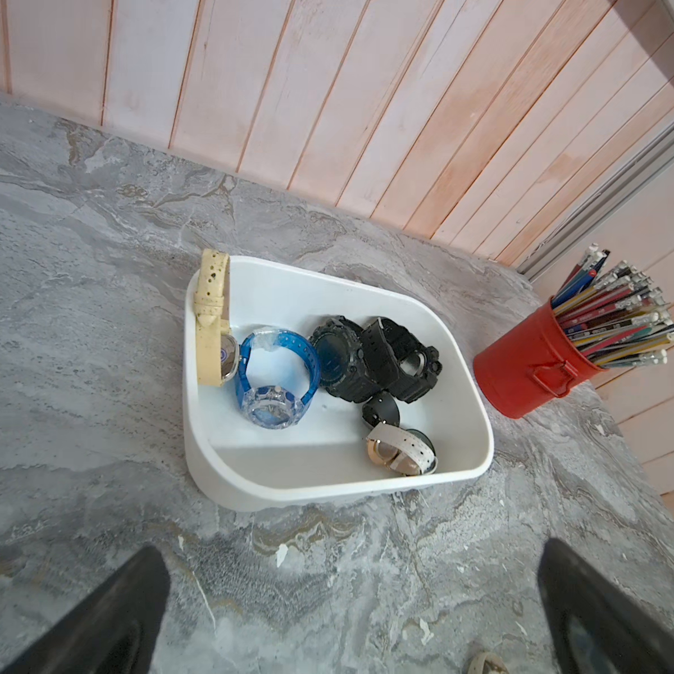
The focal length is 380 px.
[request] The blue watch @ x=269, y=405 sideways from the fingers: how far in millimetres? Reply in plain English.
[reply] Something like 56 mm to the left.
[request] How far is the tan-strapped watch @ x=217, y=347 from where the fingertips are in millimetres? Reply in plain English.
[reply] I'd put it at 162 mm.
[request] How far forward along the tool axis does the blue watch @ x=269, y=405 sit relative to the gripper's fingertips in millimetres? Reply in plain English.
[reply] Roughly 148 mm.
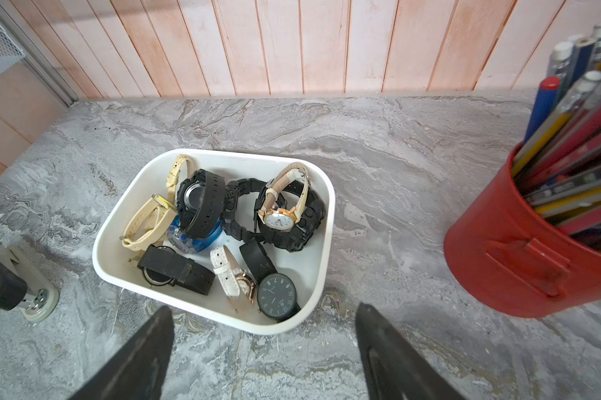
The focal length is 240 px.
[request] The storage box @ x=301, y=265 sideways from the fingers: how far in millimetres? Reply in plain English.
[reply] Something like 35 mm to the right.
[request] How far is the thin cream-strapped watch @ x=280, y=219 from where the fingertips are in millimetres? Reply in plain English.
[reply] I'd put it at 140 mm.
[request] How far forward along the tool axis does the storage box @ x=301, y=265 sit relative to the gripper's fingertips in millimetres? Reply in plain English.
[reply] Roughly 136 mm.
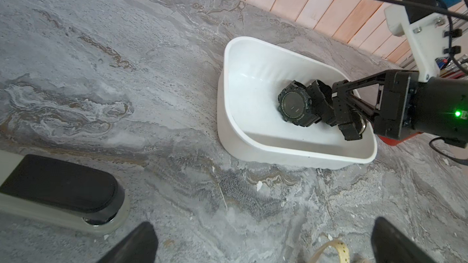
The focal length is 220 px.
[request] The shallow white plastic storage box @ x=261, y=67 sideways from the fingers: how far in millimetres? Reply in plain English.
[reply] Something like 3 mm to the left.
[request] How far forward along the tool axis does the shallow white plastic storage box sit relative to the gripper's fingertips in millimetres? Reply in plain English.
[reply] Roughly 272 mm.
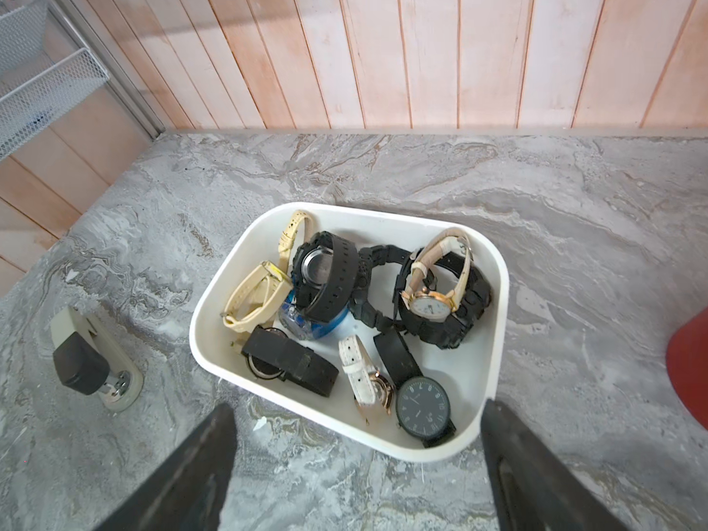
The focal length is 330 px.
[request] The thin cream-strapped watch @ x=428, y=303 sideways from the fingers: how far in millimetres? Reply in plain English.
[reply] Something like 46 mm to the right.
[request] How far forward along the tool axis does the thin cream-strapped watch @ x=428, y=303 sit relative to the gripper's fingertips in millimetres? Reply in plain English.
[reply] Roughly 130 mm.
